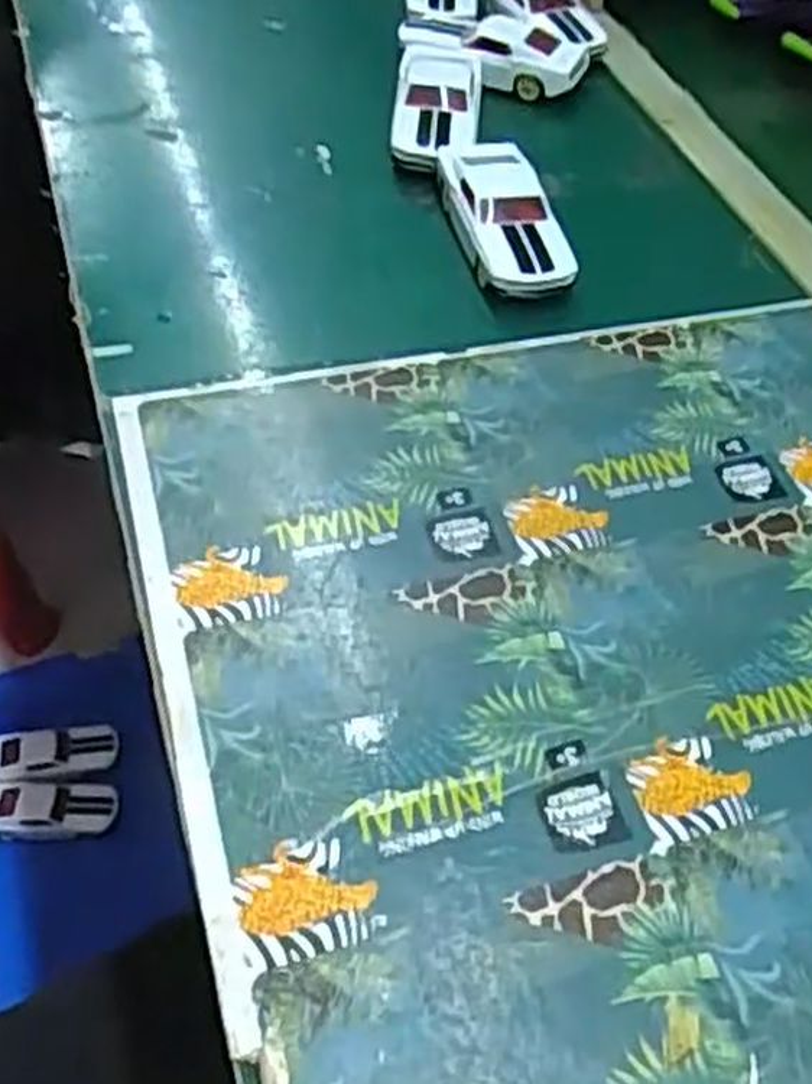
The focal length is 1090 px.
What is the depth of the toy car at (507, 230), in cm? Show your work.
Edges: (466, 145), (540, 299)
Real size ~ 9.7 cm
Apparent size = sqrt((540 - 466)**2 + (299 - 145)**2) = 171 px
Depth = focal length * real size / apparent size = 1090 * 9.7 / 171 = 61.8 cm
